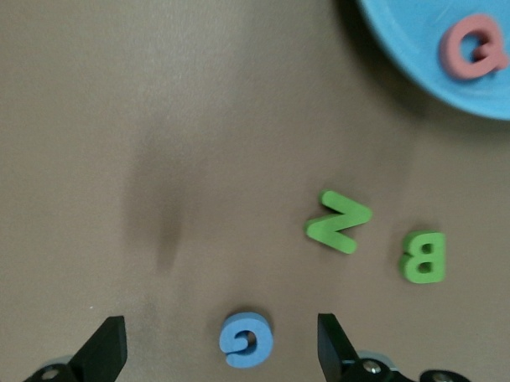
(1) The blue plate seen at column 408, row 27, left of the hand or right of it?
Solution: right
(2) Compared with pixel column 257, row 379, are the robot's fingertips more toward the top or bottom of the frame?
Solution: top
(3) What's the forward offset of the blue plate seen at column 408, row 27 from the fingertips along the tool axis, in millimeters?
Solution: 31
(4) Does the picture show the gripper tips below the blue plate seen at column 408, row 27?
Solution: yes
